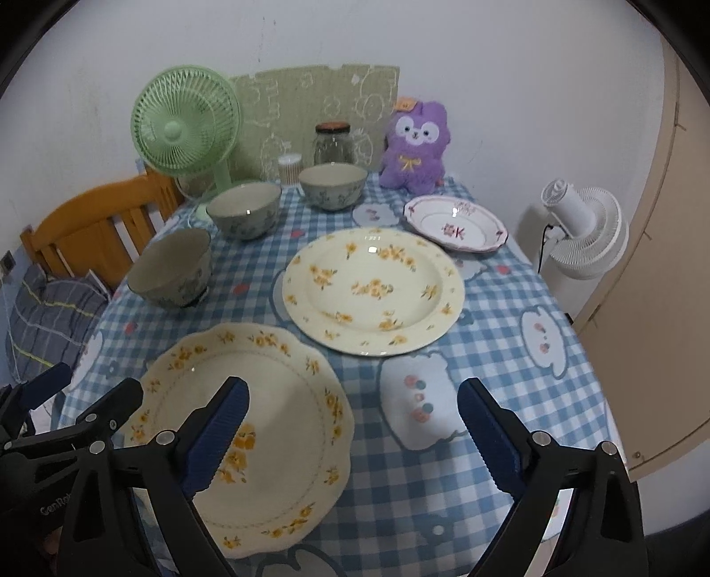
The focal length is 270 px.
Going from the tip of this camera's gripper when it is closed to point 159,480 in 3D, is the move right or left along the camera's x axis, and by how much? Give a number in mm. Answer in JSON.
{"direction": "left", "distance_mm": 50}

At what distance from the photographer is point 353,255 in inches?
14.12

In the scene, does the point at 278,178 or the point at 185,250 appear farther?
the point at 278,178

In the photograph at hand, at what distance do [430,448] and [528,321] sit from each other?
0.684 feet

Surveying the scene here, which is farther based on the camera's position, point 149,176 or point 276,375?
point 149,176

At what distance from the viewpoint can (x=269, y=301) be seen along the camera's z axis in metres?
0.322

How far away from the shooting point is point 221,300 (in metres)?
0.326

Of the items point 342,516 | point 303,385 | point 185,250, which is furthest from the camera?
point 185,250

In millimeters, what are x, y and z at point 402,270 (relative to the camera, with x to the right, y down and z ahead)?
(64, -44, 344)

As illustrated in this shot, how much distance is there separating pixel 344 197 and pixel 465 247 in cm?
21.1

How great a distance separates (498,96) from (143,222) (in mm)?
1005

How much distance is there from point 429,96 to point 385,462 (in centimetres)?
67.6

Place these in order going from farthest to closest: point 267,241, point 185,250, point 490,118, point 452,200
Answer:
point 490,118, point 452,200, point 267,241, point 185,250

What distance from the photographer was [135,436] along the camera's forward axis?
168 millimetres

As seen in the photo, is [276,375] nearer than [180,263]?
Yes

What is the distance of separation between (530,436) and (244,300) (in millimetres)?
327

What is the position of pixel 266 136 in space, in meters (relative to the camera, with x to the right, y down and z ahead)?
(-0.200, -0.388, 0.519)

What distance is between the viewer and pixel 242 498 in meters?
0.164

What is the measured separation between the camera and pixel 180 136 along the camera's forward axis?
1.008ft

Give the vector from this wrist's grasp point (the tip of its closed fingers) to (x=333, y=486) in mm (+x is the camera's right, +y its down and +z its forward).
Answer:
(-14, 88, 28)

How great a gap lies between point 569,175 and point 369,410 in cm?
90.4

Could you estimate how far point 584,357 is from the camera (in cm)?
25.2

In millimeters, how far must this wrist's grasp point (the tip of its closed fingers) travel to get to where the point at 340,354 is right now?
144

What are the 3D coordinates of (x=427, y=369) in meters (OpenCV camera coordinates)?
(0.073, 0.064, 0.258)

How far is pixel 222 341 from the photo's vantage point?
0.250 metres

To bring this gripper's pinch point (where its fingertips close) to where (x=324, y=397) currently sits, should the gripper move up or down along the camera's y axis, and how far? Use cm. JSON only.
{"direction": "down", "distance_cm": 3.9}

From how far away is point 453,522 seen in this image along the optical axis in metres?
0.156
